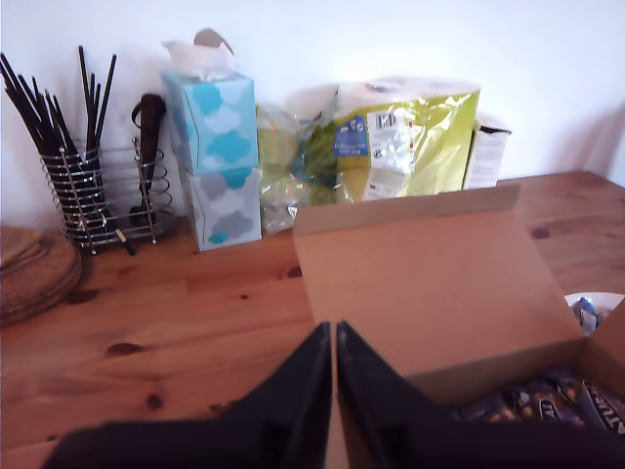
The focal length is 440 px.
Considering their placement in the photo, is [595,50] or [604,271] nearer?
[604,271]

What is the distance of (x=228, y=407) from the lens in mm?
416

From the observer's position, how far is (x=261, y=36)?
0.65 m

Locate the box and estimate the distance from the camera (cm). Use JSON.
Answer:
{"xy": [430, 283], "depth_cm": 38.1}

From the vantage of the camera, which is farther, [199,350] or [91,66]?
[91,66]

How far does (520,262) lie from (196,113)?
1.373 ft

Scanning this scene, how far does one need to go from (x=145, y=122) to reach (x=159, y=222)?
0.505ft

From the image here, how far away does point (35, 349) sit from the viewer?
478 mm

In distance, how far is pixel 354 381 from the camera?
9.4 centimetres

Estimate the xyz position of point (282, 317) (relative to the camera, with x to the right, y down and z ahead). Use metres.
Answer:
(-0.044, 0.093, 0.529)

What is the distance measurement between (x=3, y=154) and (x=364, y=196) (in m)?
0.53

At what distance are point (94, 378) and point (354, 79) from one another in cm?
56.8

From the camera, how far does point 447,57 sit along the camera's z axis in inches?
29.77

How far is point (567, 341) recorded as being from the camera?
376 millimetres

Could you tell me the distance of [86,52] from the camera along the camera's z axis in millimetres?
591

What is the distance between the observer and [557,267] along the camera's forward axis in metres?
0.63

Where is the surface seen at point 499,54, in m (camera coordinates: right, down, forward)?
(0.317, -0.327, 0.782)

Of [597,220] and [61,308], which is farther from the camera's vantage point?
[597,220]
